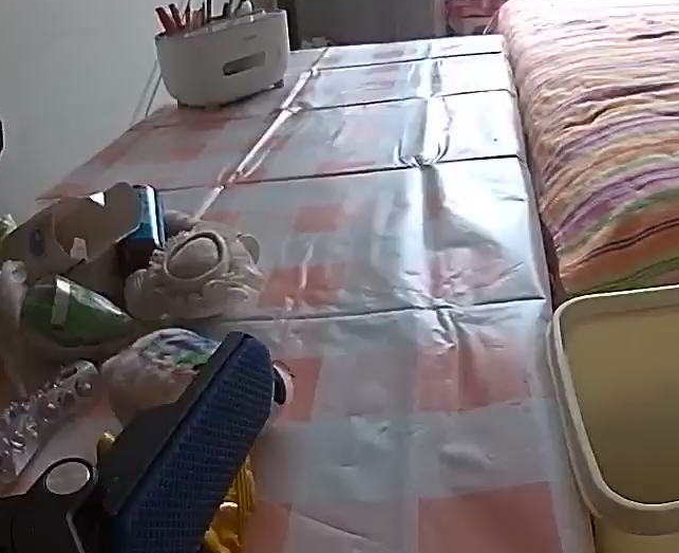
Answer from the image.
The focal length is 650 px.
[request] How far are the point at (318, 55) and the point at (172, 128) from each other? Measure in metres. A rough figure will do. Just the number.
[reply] 0.42
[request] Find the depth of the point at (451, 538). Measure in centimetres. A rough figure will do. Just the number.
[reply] 25
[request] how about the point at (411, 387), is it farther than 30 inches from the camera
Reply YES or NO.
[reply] NO
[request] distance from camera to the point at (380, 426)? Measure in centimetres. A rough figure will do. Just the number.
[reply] 32
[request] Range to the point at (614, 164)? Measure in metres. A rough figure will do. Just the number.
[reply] 0.54
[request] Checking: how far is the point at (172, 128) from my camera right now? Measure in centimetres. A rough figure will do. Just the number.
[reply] 89
